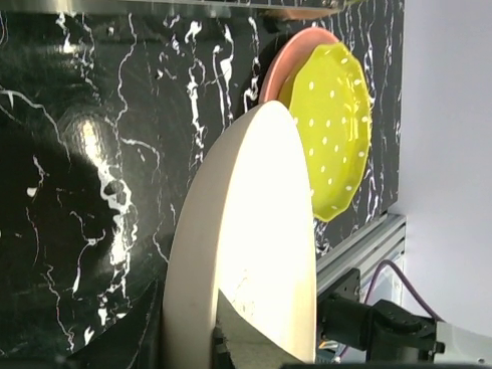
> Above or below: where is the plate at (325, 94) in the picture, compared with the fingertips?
In the picture, the plate at (325, 94) is above the fingertips.
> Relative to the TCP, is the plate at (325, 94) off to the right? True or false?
true
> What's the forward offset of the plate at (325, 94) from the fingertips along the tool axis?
About 33.4 centimeters along the axis.
